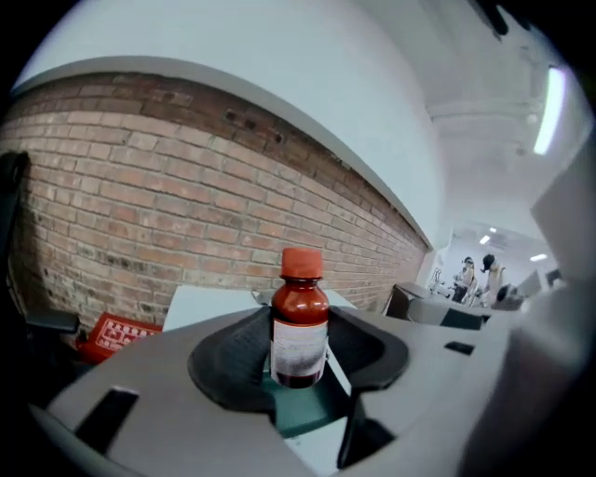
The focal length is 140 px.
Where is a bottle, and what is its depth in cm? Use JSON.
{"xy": [301, 306], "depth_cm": 10.0}
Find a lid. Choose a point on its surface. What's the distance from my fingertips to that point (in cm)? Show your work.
Where the fingertips would meet: at (307, 303), depth ≈ 11.0 cm
Lid: at (299, 262), depth ≈ 10.6 cm
Forward = object depth - fingertip depth = 10.6 - 11.0 = -0.4 cm
Right of the fingertips ≈ -0.6 cm
Down from the fingertips ≈ -3.6 cm
Distance = √(forward² + right² + down²) = √((-0.4)² + (-0.6)² + (-3.6)²) = 3.7 cm
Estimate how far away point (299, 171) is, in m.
0.563
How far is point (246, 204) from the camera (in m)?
0.495
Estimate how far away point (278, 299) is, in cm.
10.6
